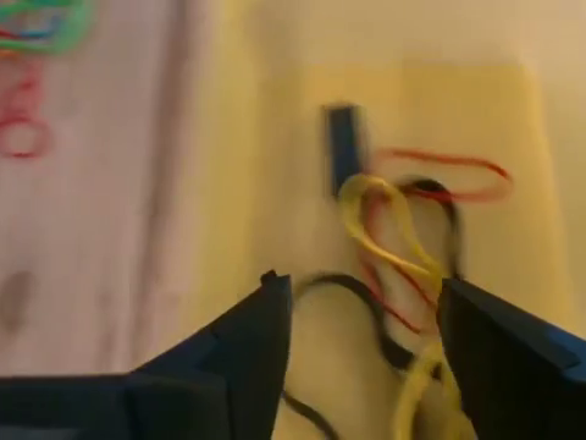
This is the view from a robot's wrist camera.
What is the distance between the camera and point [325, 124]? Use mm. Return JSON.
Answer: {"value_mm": 227}
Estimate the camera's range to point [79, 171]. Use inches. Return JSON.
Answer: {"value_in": 9.3}
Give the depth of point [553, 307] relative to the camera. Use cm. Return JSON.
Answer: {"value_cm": 18.5}
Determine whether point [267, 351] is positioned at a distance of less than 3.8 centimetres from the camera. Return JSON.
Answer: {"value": false}
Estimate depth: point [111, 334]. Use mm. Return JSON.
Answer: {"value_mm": 210}
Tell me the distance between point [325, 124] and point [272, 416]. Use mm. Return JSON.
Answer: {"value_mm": 173}
